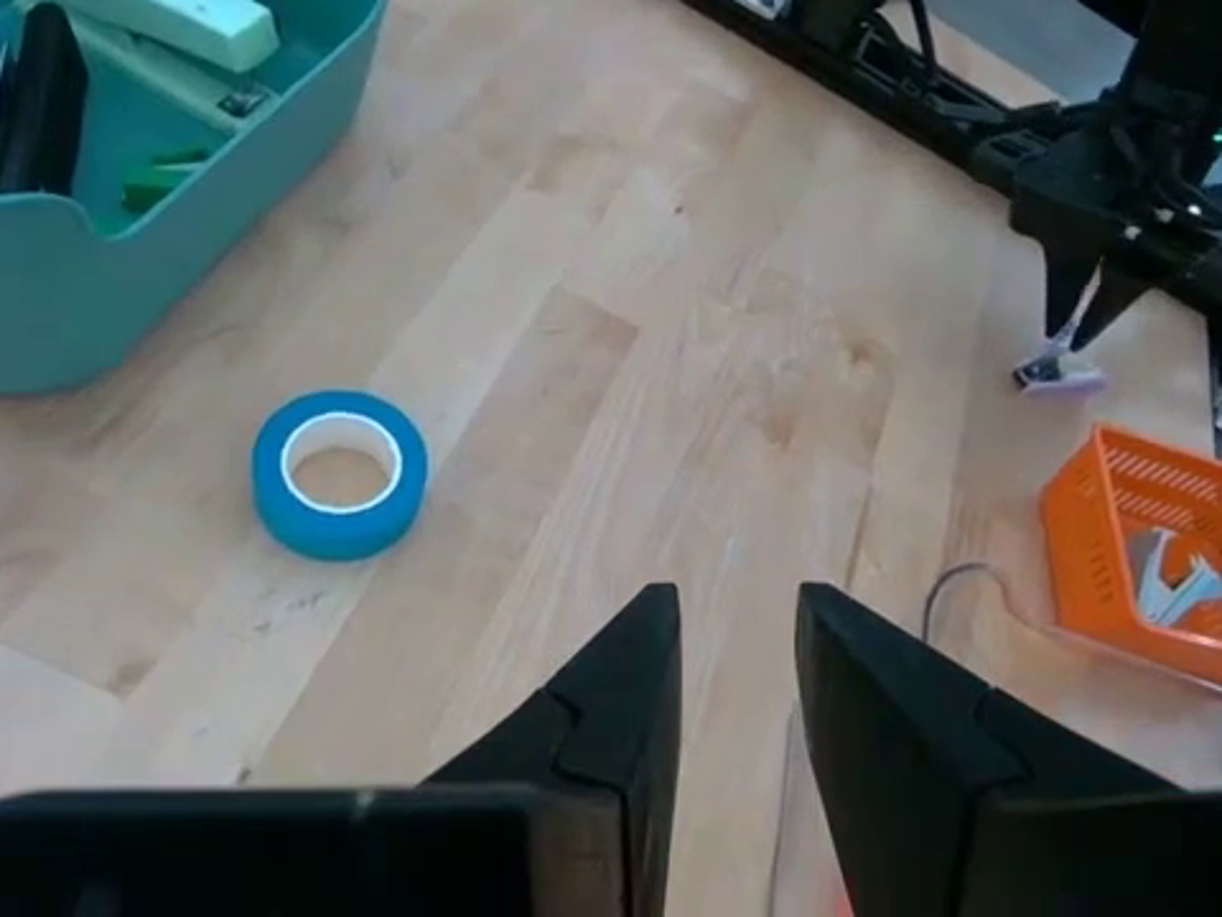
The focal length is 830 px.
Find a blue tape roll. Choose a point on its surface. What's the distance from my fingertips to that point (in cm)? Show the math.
Where the fingertips would meet: at (734, 611), depth ~ 11.0 cm
Blue tape roll: at (332, 419), depth ~ 31.5 cm
Forward = object depth - fingertip depth = 31.5 - 11.0 = 20.5 cm
Right of the fingertips ~ -13.5 cm
Down from the fingertips ~ -3.8 cm
Total distance = sqrt(forward**2 + right**2 + down**2) = sqrt(20.5**2 + (-13.5)**2 + (-3.8)**2) = 24.8 cm
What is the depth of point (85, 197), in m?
0.343
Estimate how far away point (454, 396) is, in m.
0.365
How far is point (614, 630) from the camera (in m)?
0.090
